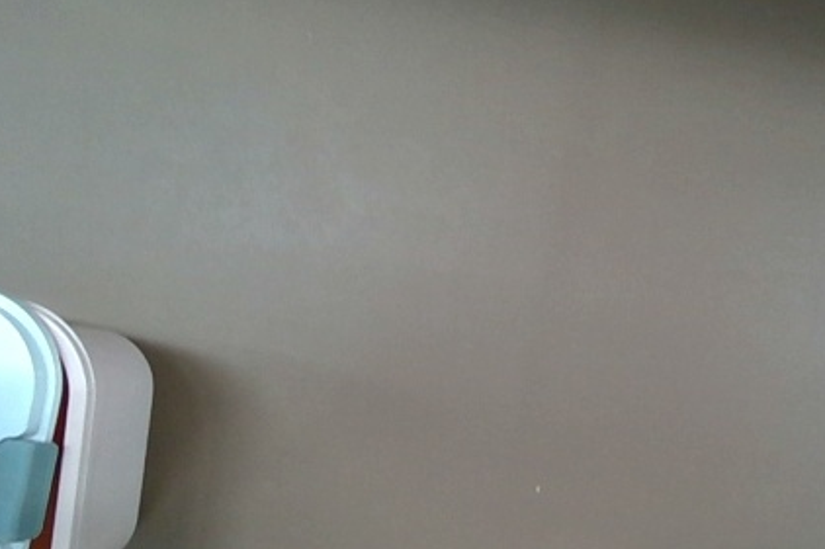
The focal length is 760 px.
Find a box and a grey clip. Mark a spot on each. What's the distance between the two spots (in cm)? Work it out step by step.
Box: at (100, 462), depth ≈ 52.4 cm
Grey clip: at (16, 487), depth ≈ 47.6 cm
Difference across the image ≈ 2.9 cm
Depth difference = 52.4 - 47.6 = 4.8 cm
Total distance = sqrt(difference across the image^2 + depth difference^2) = sqrt(2.9^2 + 4.8^2) = 5.6 cm
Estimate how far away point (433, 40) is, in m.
0.621
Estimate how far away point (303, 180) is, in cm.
62.7
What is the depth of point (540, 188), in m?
0.622
